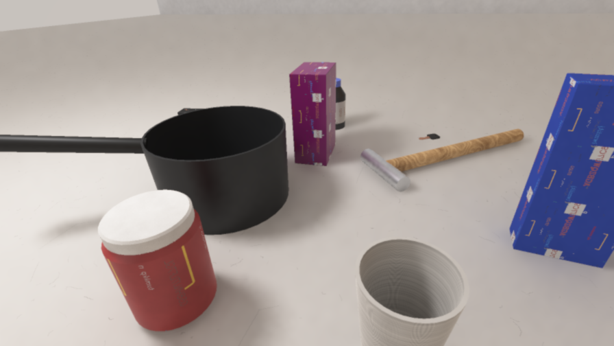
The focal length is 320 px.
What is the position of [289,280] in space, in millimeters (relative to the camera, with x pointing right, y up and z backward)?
(-20, -121, -358)

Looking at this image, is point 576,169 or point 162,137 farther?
point 162,137

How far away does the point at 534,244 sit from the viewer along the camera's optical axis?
1.221ft

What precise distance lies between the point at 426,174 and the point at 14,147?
1.924 ft

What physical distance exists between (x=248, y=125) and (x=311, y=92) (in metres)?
0.124

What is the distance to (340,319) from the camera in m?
0.314

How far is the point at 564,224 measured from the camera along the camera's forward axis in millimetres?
348

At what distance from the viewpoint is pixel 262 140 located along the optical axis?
1.810 ft

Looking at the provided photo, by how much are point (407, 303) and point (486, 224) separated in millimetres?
226

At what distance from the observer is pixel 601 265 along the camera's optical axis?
0.354 m

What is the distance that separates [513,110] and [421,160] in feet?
1.375

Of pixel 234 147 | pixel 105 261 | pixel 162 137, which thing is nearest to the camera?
pixel 105 261

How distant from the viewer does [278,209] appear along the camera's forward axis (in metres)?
0.469

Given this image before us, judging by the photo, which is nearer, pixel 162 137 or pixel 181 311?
pixel 181 311

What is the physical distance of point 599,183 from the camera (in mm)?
316

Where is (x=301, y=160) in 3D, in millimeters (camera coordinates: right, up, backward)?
(-11, 22, -589)

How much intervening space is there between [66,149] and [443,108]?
2.597 feet

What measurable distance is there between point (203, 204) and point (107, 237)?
0.149 meters

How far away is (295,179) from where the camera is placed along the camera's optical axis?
54.5 cm

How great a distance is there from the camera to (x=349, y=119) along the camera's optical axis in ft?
2.564

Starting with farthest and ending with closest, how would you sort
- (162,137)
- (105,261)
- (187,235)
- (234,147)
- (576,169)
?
(234,147) > (162,137) > (105,261) > (576,169) > (187,235)

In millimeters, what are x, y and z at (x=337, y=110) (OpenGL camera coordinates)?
(68, 138, -703)

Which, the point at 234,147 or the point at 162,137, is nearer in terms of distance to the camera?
the point at 162,137
